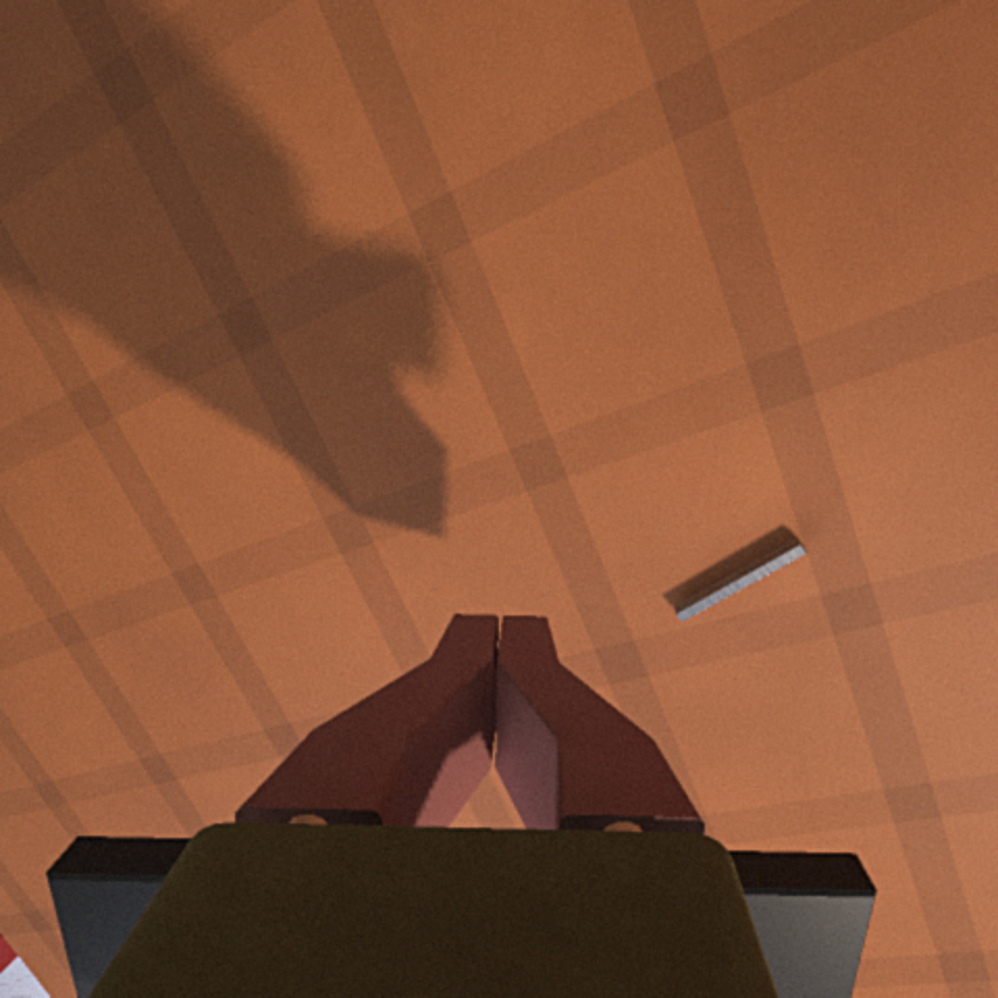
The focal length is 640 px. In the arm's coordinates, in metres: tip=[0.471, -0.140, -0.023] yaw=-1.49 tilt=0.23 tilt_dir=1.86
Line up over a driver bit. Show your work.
Driver bit: pixel (741, 579)
Going straight down, the gripper lands at: (537, 590)
Gap right in the image ≈ 0.049 m
Gap up in the image ≈ 0.012 m
Image right, in the arm's axes = (cos(yaw), sin(yaw)) = (cos(-1.49), sin(-1.49)) = (0.081, -0.997)
Image up, in the arm's axes = (-sin(yaw), cos(yaw)) = (0.997, 0.081)
Move = gap right × image right + gap up × image up = 0.049 × (0.081, -0.997) + 0.012 × (0.997, 0.081) = (0.016, -0.048) m
Target = tip + move = (0.471, -0.140) + (0.016, -0.048) = (0.487, -0.188) m
Distance to move = √(0.016² + (-0.048)²) = 0.051 m
Lined up before the move (within 0.02 m)? 0.051 ≥ 0.02, so no
